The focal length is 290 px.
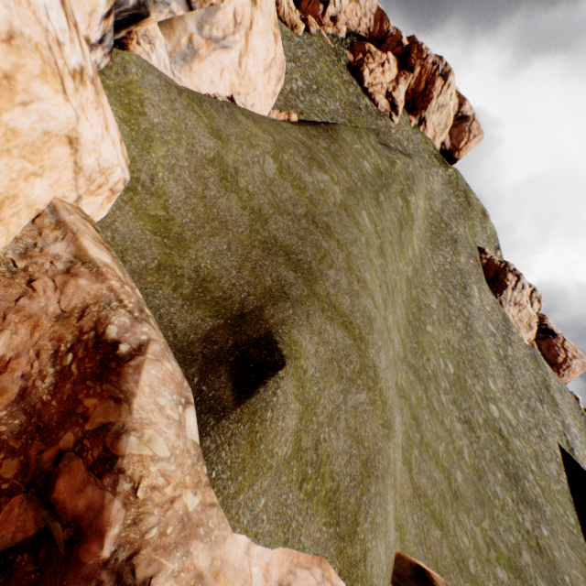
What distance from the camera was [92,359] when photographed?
5.30 metres

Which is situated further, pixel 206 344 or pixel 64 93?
pixel 206 344

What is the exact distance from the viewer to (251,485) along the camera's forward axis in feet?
20.5

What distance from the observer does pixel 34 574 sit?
3635mm

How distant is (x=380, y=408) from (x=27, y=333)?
972cm

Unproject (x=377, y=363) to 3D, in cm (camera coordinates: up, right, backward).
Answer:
(-257, 311, -1076)

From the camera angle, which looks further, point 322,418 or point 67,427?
point 322,418

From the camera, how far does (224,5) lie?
1235 centimetres

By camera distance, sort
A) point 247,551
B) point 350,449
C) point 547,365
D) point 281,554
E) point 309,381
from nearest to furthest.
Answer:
1. point 247,551
2. point 281,554
3. point 309,381
4. point 350,449
5. point 547,365

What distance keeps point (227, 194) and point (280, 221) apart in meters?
2.30

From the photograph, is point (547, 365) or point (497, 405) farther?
point (547, 365)

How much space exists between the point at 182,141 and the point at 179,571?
35.7 ft

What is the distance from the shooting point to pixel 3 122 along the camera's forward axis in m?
4.10

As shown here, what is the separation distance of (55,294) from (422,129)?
227 ft

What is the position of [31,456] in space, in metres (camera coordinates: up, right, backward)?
(-2.53, -4.05, -4.54)

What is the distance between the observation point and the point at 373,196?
20.5m

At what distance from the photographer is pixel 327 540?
24.1 feet

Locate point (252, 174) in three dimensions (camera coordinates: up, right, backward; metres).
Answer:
(4.81, -1.65, -11.89)

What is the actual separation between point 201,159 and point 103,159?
164 inches

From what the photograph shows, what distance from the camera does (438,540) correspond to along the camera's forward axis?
12219 millimetres

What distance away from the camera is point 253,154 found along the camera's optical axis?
12242 millimetres

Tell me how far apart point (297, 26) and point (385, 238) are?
135 ft

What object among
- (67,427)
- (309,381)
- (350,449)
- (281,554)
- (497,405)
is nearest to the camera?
(67,427)
